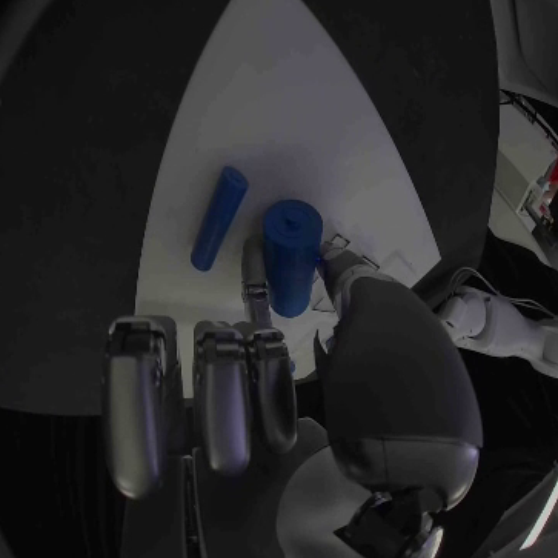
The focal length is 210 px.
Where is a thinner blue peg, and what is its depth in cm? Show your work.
Position in the image: (217, 215)
Edge pixels: (198, 270), (237, 171)
Size in the image = √((237 - 198)² + (270 - 171)²) = 106 px
Physical size ≈ 5.2 cm
Distance = focal length × physical size / size in the image = 210 × 5.2 / 106 = 10.3 cm
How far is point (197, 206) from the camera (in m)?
0.10
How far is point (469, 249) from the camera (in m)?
0.37
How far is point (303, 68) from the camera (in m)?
0.07
